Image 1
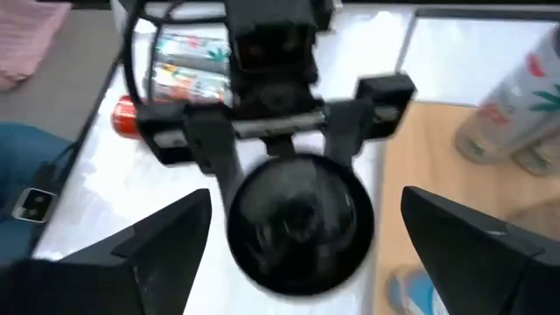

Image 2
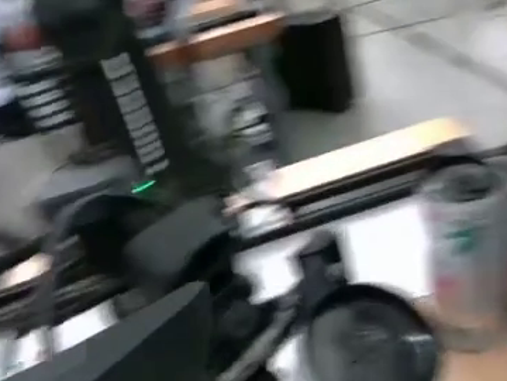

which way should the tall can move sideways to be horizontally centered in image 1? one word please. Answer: left
